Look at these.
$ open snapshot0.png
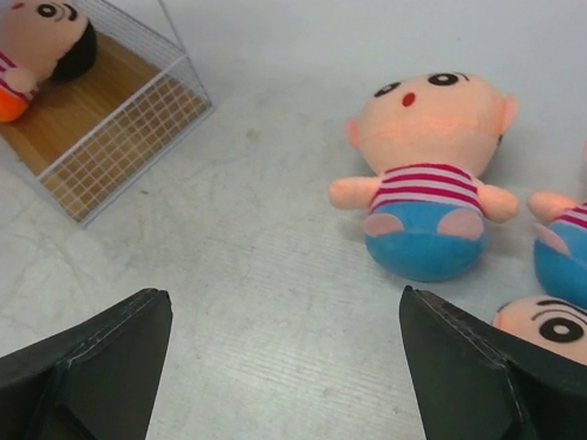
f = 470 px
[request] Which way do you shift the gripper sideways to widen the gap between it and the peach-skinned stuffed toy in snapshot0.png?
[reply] Left.
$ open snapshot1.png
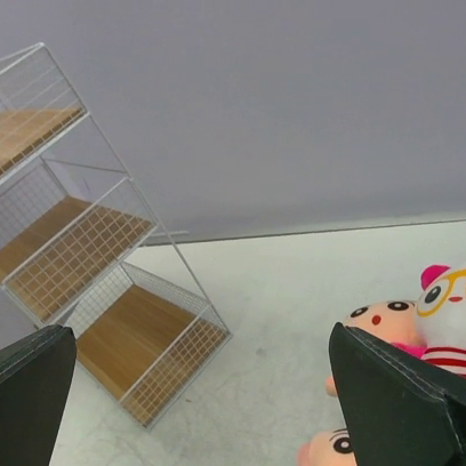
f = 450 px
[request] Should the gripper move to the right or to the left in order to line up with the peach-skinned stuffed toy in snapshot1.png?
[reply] Right.
